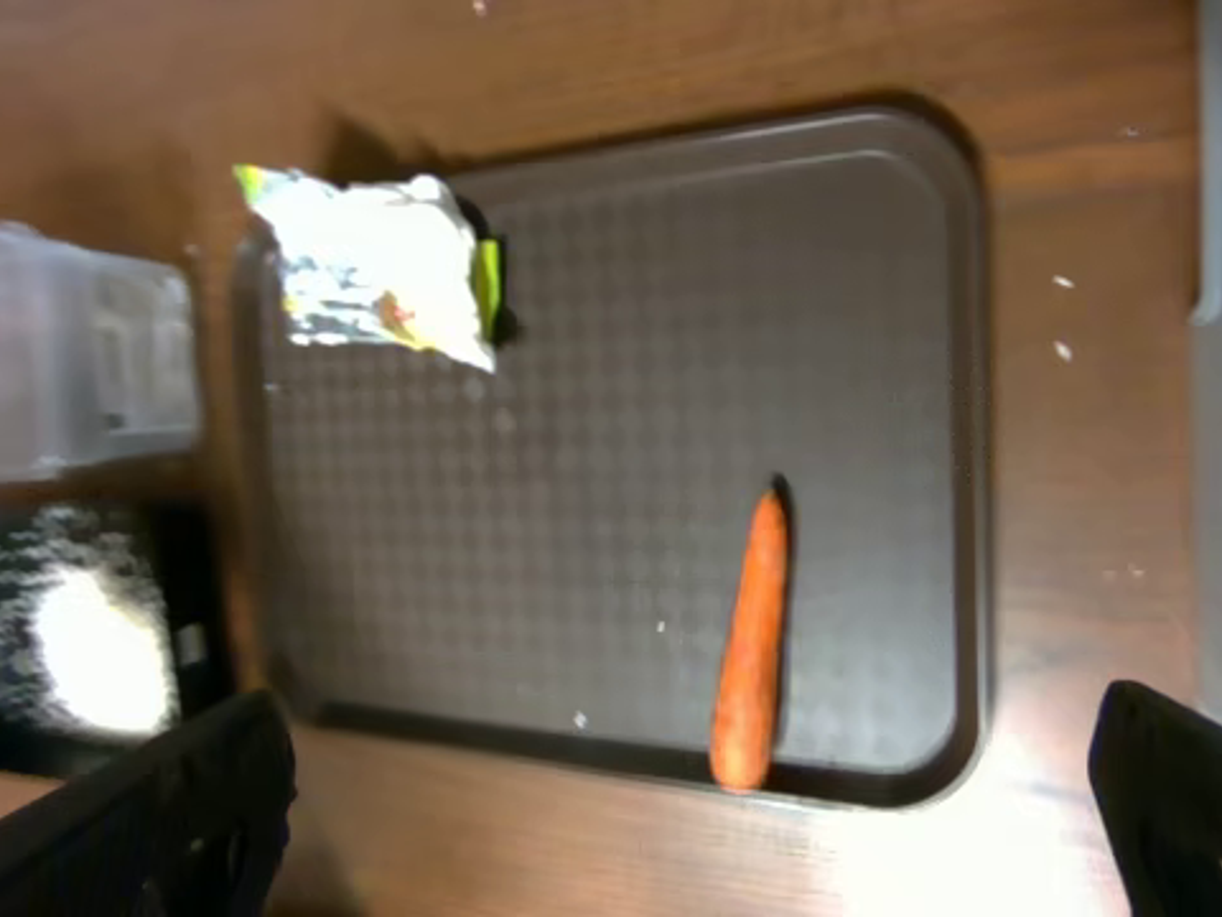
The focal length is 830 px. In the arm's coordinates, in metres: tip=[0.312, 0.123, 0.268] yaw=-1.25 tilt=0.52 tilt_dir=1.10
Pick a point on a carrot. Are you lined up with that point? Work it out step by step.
Carrot: at (744, 711)
Where the gripper would land: (921, 499)
Gap right in the picture: about -0.070 m
Gap up in the picture: about -0.094 m
Picture right, in the arm's axes = (cos(yaw), sin(yaw)) = (cos(-1.25), sin(-1.25)) = (0.315, -0.949)
Picture up, in the arm's axes = (-sin(yaw), cos(yaw)) = (0.949, 0.315)
Move = gap right * picture right + gap up * picture up = -0.070 * (0.315, -0.949) + (-0.094) * (0.949, 0.315) = (-0.111, 0.037) m
New position = tip + move = (0.312, 0.123) + (-0.111, 0.037) = (0.201, 0.160) m
Distance to move = sqrt((-0.111)^2 + 0.037^2) = 0.117 m
Lined up (within 0.02 m)? 0.117 >= 0.02, so no
